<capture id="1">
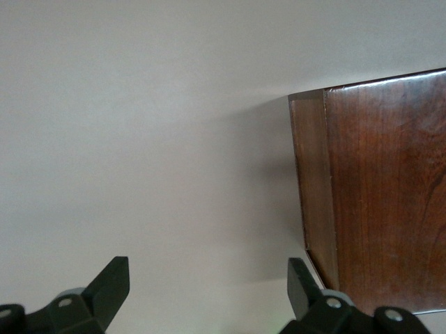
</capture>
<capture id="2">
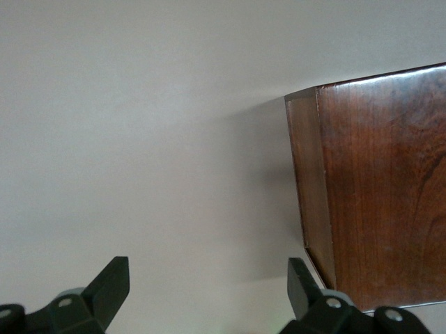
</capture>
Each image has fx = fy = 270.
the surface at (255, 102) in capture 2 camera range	550 mm
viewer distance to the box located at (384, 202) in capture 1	357 mm
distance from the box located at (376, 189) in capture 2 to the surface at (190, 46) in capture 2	419 mm
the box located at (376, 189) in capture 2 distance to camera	365 mm
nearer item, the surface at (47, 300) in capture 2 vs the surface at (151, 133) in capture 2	the surface at (151, 133) in capture 2
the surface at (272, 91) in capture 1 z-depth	529 mm
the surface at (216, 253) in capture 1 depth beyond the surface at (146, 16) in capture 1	109 mm
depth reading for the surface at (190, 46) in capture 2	532 mm
